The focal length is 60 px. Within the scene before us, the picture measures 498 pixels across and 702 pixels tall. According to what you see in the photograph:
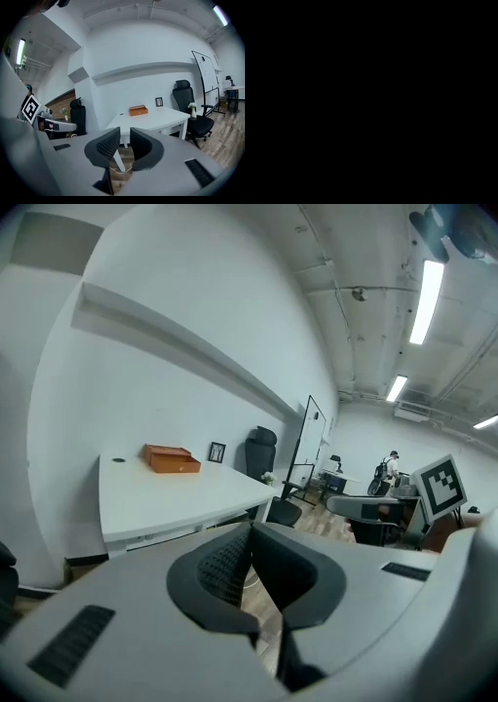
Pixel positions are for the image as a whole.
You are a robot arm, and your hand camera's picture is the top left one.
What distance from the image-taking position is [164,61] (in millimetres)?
830

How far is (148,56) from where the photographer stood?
859mm

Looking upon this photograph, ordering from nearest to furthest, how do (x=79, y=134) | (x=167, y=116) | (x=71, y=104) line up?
(x=167, y=116) → (x=79, y=134) → (x=71, y=104)

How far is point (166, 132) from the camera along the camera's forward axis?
1030mm

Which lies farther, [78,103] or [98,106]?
[98,106]

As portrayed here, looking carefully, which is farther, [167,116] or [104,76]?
[104,76]

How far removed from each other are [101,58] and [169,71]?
4.645 feet

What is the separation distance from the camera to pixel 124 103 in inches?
42.64

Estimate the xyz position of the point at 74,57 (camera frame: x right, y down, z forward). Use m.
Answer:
(-0.966, -0.813, 0.815)

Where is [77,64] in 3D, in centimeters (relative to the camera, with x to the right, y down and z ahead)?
(-83.8, -60.7, 80.6)

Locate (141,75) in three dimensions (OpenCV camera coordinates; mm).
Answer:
(357, -429, 1033)

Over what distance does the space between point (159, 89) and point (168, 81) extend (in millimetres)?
276

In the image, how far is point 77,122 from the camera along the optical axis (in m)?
0.839

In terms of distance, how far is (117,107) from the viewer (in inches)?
43.36

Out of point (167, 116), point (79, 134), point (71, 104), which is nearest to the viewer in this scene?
point (167, 116)

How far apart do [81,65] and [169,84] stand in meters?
1.679

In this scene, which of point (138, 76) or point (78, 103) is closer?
point (78, 103)

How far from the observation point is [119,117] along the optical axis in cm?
82.7

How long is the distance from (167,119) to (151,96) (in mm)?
632

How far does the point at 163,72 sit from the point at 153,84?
0.347m

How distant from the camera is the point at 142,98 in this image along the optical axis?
1.046 m

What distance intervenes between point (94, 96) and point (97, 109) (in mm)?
248

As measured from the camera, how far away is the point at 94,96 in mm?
1014
